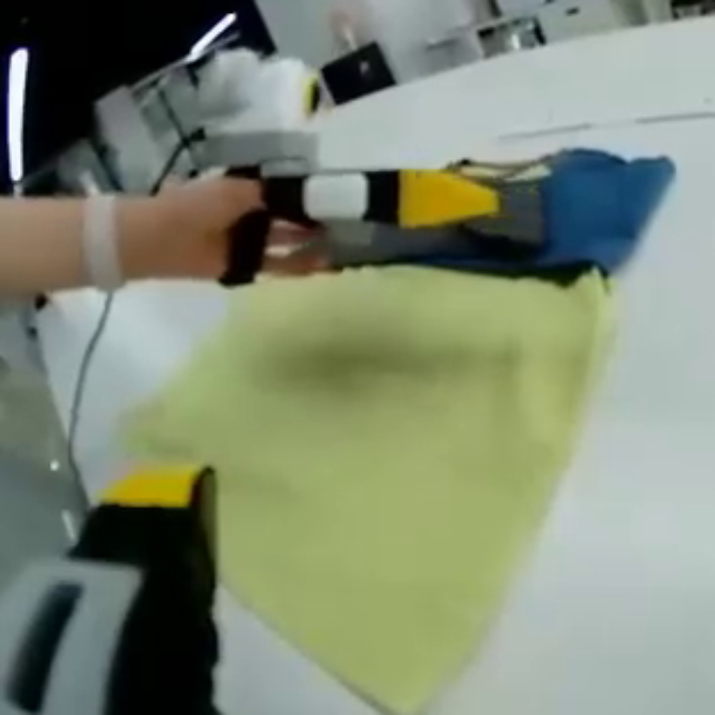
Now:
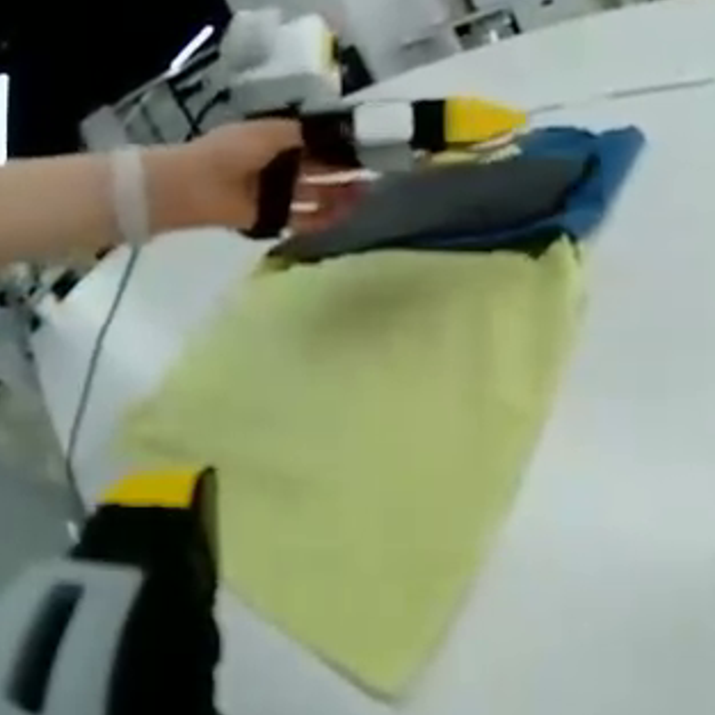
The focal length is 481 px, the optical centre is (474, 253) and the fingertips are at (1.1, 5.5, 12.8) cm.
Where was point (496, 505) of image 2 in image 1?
[520, 534]
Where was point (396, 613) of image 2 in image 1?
[413, 636]
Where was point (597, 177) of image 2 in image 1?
[626, 207]
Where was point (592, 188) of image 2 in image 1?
[622, 219]
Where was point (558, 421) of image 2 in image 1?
[583, 454]
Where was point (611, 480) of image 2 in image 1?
[635, 513]
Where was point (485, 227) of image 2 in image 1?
[506, 255]
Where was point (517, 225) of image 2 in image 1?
[540, 254]
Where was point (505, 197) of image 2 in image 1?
[532, 221]
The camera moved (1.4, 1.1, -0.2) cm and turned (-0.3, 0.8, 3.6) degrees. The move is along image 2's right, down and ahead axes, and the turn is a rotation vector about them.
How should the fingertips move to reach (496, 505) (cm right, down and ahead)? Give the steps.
In image 1: (520, 534)
Lens distortion: too large to triangulate
Depth ≈ 16.9 cm
Right of the camera ≈ 0.9 cm
Down from the camera ≈ 9.8 cm
Offset = (right, down, depth) - fingertips = (0.9, 9.8, 16.9) - (1.1, 5.5, 12.8) = (-0.2, 4.3, 4.1) cm
Would closing now pinch that exact spot? no
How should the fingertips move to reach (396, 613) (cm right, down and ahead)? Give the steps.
In image 1: (413, 636)
Lens distortion: too large to triangulate
Depth ≈ 14.2 cm
Right of the camera ≈ -2.9 cm
Down from the camera ≈ 13.5 cm
Offset = (right, down, depth) - fingertips = (-2.9, 13.5, 14.2) - (1.1, 5.5, 12.8) = (-4.0, 8.0, 1.4) cm
Would closing now pinch that exact spot? no
